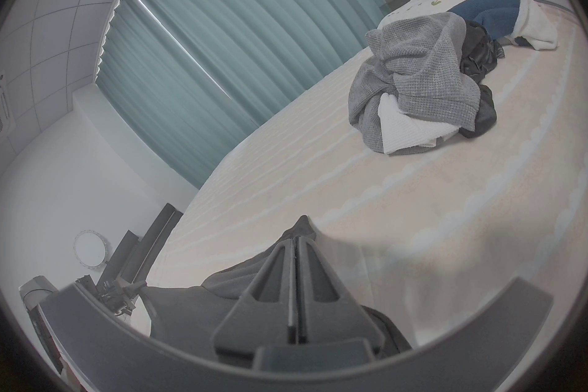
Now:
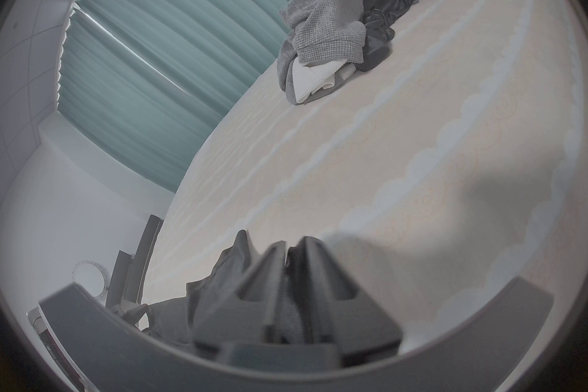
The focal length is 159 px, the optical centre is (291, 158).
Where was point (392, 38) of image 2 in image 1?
[493, 103]
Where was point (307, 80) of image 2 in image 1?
[404, 131]
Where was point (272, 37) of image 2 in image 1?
[322, 54]
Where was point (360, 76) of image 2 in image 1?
[463, 143]
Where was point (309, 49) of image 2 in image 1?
[425, 100]
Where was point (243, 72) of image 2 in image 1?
[287, 86]
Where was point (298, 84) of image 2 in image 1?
[390, 132]
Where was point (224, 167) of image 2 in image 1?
[267, 195]
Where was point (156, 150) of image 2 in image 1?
[186, 143]
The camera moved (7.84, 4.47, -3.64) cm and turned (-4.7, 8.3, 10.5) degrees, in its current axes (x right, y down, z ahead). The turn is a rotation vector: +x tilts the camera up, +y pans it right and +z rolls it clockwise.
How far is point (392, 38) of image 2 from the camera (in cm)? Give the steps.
In image 1: (493, 103)
Lens distortion: too large to triangulate
Depth by eye ≈ 17.3 cm
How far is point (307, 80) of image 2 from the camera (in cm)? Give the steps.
In image 1: (404, 131)
Lens distortion: too large to triangulate
Depth by eye ≈ 21.0 cm
